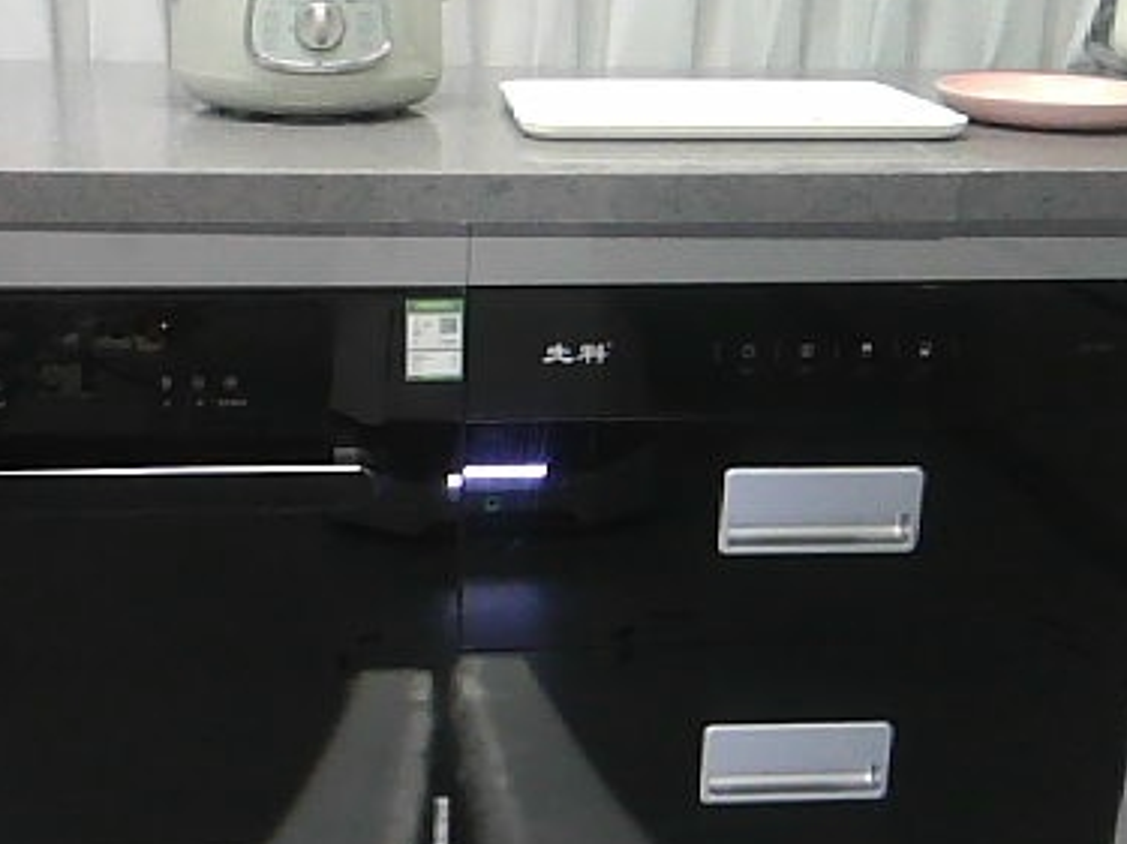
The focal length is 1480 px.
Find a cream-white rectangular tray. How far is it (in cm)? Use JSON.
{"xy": [548, 106], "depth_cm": 133.9}
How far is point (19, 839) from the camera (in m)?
1.239
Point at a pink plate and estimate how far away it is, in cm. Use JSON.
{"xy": [1077, 106], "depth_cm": 124.6}
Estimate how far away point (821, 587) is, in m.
1.237
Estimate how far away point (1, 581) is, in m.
1.145
